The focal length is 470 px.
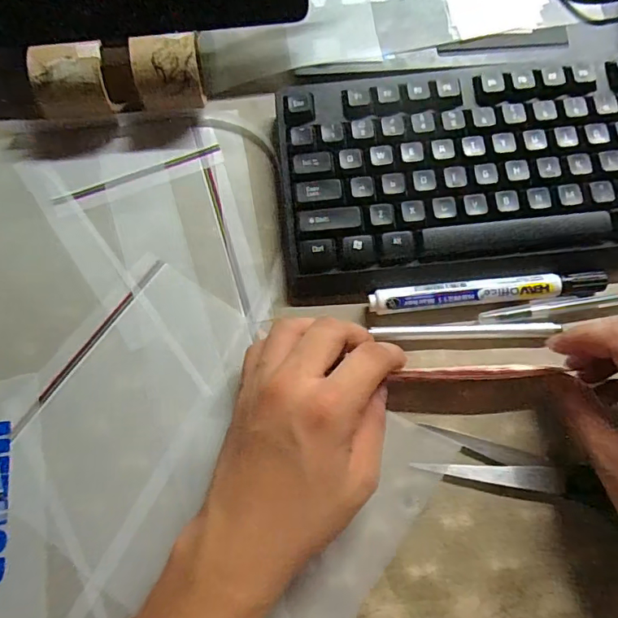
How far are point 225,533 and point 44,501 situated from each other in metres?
0.124

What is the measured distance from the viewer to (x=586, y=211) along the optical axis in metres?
0.284

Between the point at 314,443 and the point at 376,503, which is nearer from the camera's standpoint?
the point at 314,443

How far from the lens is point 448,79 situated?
0.994ft

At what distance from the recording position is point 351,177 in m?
0.291

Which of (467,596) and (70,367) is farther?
(70,367)

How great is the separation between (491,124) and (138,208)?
9.12 inches

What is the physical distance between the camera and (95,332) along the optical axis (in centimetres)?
28.8

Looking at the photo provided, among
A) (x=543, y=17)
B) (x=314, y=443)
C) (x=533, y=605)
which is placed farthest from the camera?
(x=543, y=17)

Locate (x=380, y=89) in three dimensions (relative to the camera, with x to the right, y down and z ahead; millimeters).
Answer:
(46, -140, 303)

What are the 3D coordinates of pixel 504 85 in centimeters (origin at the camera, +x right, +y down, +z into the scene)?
(12.4, -14.2, 30.1)

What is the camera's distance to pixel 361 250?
28.3 cm

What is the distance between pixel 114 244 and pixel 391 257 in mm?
175

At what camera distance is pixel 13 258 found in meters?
0.294

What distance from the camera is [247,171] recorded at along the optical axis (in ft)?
1.052

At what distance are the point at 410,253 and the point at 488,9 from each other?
7.63 inches

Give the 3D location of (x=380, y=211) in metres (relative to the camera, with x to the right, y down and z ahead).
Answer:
(0.043, -0.059, 0.287)

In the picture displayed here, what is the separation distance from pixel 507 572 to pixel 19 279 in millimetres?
330

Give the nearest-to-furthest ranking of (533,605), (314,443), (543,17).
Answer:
(314,443) < (533,605) < (543,17)

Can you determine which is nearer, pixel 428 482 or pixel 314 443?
pixel 314 443

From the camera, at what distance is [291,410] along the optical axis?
0.217 metres

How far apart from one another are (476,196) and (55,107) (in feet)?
0.879

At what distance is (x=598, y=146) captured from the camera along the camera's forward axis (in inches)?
11.44
